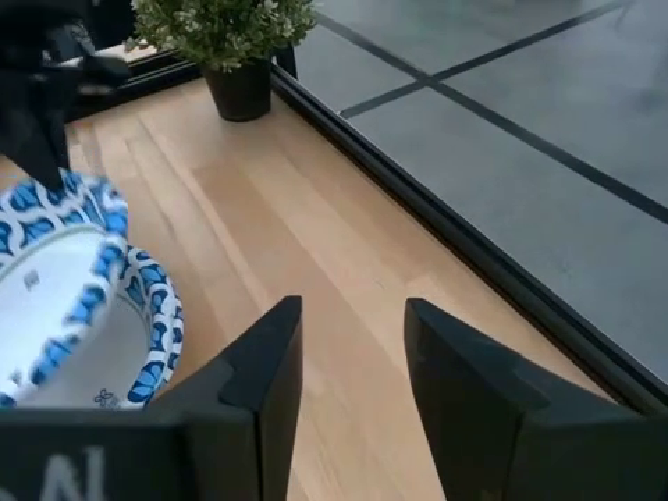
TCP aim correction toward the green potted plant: 8 centimeters to the left; 10 centimeters up
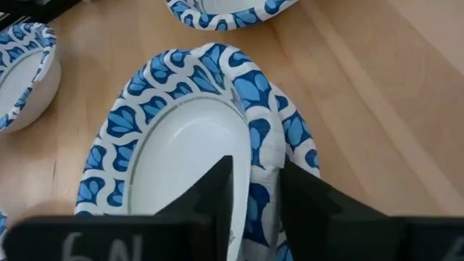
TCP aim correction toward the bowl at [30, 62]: 33 centimeters to the left; 3 centimeters up
